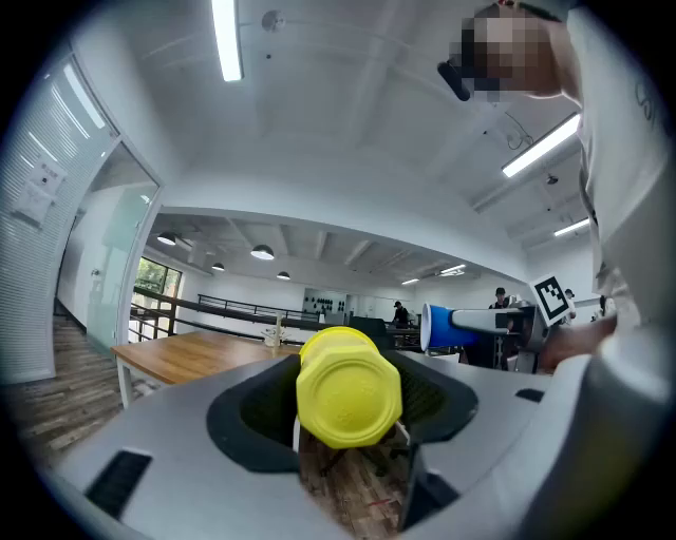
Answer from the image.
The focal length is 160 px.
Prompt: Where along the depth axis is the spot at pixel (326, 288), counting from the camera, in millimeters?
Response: 7458 millimeters.

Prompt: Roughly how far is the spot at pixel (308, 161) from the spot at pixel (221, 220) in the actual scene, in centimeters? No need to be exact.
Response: 433 centimeters.

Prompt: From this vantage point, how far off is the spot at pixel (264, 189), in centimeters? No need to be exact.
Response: 188 centimeters.

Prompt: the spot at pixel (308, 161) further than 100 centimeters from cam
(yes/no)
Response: Yes.

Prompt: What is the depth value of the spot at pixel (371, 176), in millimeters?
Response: 2286 millimeters.

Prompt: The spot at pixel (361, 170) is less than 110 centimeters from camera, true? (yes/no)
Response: No.

